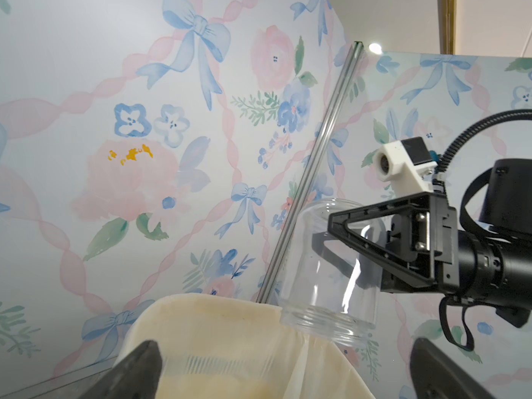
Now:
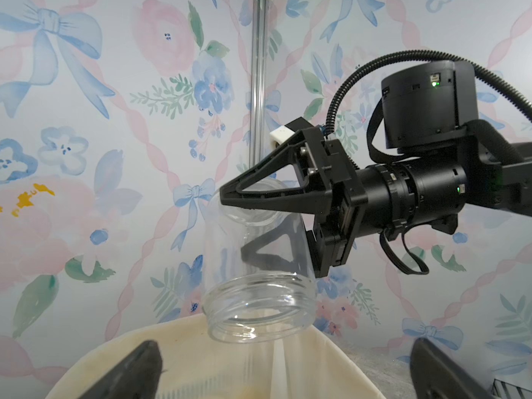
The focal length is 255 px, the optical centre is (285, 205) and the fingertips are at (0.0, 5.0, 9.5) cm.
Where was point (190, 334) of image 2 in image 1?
[235, 316]
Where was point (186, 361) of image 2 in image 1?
[223, 337]
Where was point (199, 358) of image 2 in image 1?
[233, 340]
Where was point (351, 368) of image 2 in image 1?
out of view
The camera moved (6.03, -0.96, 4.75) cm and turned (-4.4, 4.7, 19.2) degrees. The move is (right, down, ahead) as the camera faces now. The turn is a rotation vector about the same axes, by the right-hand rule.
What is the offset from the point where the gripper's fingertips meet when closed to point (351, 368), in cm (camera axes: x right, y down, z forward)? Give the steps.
Same point in image 1: out of view, so can't triangulate
Depth ≈ 24.2 cm
Right of the camera ≈ 6.3 cm
Down from the camera ≈ 14.5 cm
Offset = (right, down, depth) − fingertips = (6.3, 14.5, 24.2) − (0.0, 5.0, 9.5) = (6.3, 9.5, 14.7) cm
If I closed now, would that point be between the fingertips? no
